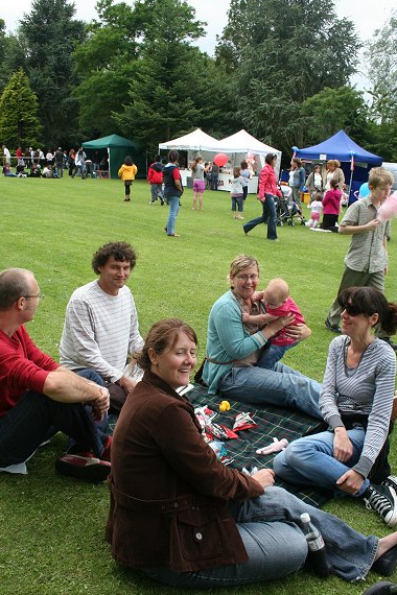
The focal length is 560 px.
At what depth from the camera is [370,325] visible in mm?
3475

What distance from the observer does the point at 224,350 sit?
14.6 feet

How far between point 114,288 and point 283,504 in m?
2.05

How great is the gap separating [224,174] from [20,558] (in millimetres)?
29417

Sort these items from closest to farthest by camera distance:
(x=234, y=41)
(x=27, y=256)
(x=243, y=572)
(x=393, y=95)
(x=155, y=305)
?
(x=243, y=572)
(x=155, y=305)
(x=27, y=256)
(x=393, y=95)
(x=234, y=41)

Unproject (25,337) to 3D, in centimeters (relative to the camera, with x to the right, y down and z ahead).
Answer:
(-108, 25, 348)

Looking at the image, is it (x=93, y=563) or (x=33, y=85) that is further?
(x=33, y=85)

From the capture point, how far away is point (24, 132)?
41.8 m

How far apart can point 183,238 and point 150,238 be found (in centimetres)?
80

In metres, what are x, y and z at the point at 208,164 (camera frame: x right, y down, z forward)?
(0.53, -7.12, 29.90)

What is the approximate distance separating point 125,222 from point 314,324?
27.5ft

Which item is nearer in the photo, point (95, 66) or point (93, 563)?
point (93, 563)

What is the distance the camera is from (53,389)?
2.91 metres

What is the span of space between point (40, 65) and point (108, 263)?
49.1 metres

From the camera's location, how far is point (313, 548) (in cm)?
270

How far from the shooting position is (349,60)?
1604 inches

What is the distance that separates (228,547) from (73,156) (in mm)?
33163

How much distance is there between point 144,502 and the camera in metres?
2.36

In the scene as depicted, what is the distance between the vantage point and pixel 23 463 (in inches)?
133

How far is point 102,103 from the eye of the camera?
136 ft

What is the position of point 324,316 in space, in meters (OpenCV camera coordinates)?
(1.69, 0.26, 7.50)

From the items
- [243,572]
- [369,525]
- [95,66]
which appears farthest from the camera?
[95,66]

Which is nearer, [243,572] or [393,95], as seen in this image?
[243,572]
